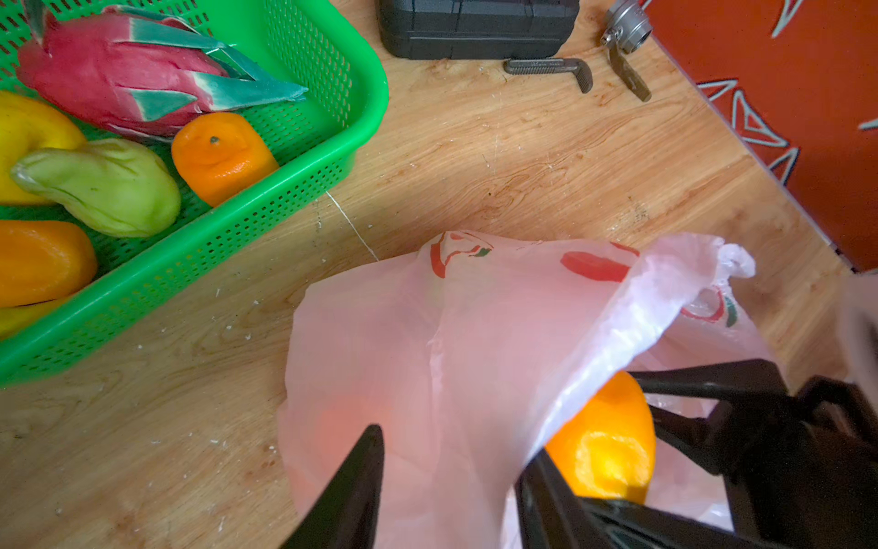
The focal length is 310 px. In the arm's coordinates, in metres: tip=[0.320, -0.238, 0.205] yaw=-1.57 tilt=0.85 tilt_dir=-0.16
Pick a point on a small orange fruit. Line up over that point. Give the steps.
Small orange fruit: at (602, 449)
Spot straight below the gripper: (405, 410)
Offset right in the picture ~ 0.068 m
Offset up in the picture ~ -0.007 m
Picture right, in the arm's axes = (cos(yaw), sin(yaw)) = (cos(-1.57), sin(-1.57)) = (0.001, -1.000)
Picture up, in the arm's axes = (-sin(yaw), cos(yaw)) = (1.000, 0.001)
Move = offset right * picture right + offset up * picture up = 0.068 * (0.001, -1.000) + (-0.007) * (1.000, 0.001) = (-0.007, -0.068) m
Goal = tip + move = (0.320, -0.238) + (-0.007, -0.068) = (0.313, -0.306) m
Length of the move = sqrt((-0.007)**2 + (-0.068)**2) = 0.068 m
Lined up before moving (within 0.02 m)? 0.068 >= 0.02, so no
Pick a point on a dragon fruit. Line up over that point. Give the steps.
Dragon fruit: at (123, 67)
Spot straight below the gripper: (405, 410)
Offset right in the picture ~ -0.224 m
Offset up in the picture ~ 0.227 m
Picture right, in the arm's axes = (cos(yaw), sin(yaw)) = (cos(-1.57), sin(-1.57)) = (0.001, -1.000)
Picture up, in the arm's axes = (-sin(yaw), cos(yaw)) = (1.000, 0.001)
Move = offset right * picture right + offset up * picture up = -0.224 * (0.001, -1.000) + 0.227 * (1.000, 0.001) = (0.227, 0.224) m
Goal = tip + move = (0.320, -0.238) + (0.227, 0.224) = (0.547, -0.014) m
Length of the move = sqrt(0.227**2 + 0.224**2) = 0.319 m
Lined up before moving (within 0.02 m)? 0.319 >= 0.02, so no
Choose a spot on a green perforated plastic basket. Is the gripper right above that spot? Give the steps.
Green perforated plastic basket: at (297, 37)
Spot straight below the gripper: (405, 410)
Offset right in the picture ~ -0.120 m
Offset up in the picture ~ 0.311 m
Picture right, in the arm's axes = (cos(yaw), sin(yaw)) = (cos(-1.57), sin(-1.57)) = (0.001, -1.000)
Picture up, in the arm's axes = (-sin(yaw), cos(yaw)) = (1.000, 0.001)
Move = offset right * picture right + offset up * picture up = -0.120 * (0.001, -1.000) + 0.311 * (1.000, 0.001) = (0.311, 0.120) m
Goal = tip + move = (0.320, -0.238) + (0.311, 0.120) = (0.631, -0.118) m
Length of the move = sqrt(0.311**2 + 0.120**2) = 0.333 m
Lined up (within 0.02 m)? 0.333 >= 0.02, so no
